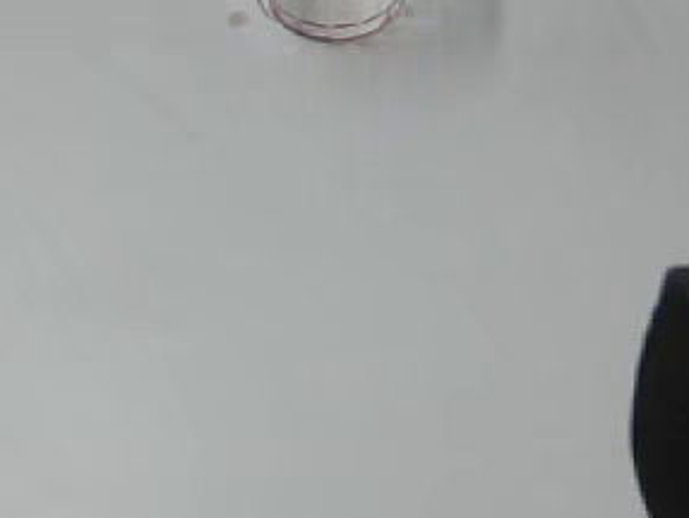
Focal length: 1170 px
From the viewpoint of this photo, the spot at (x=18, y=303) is 374 millimeters away.
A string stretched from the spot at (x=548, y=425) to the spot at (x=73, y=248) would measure 159 millimeters.
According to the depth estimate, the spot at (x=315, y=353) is 363 millimeters from the camera.
